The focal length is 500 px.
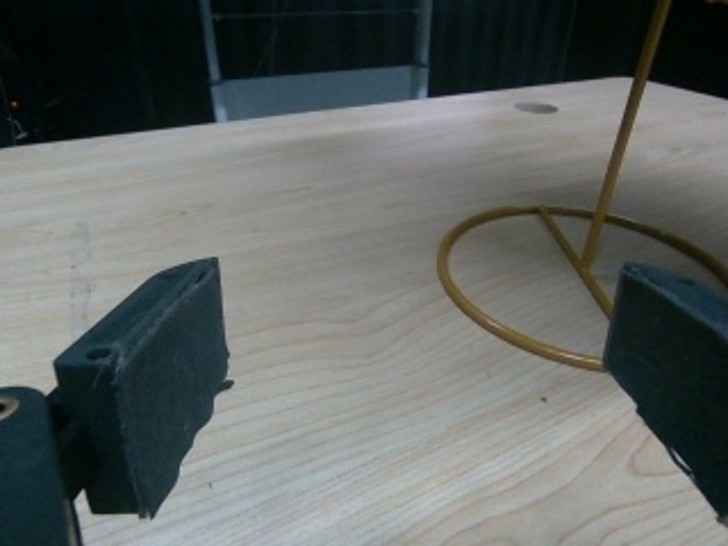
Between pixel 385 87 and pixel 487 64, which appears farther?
pixel 487 64

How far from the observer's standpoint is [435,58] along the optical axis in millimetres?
2361

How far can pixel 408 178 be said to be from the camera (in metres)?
0.390

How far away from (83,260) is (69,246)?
2.3cm

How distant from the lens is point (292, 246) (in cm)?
30.0

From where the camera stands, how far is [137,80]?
1.495 m

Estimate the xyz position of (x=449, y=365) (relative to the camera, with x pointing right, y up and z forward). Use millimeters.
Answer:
(37, -40, 214)

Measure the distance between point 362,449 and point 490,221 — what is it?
200 millimetres

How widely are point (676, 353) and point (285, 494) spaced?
0.419 feet

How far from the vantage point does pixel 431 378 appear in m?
0.207

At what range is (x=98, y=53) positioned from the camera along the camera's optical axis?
1524mm

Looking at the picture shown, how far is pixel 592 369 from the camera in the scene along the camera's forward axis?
21.1 cm

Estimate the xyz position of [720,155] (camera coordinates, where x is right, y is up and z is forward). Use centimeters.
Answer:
(32.2, 10.6, 43.8)

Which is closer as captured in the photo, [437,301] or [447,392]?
[447,392]

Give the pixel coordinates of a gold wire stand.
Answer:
(442, 258)

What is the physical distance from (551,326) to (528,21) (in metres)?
2.666

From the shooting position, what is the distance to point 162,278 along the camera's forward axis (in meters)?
0.090

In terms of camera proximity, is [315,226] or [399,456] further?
[315,226]
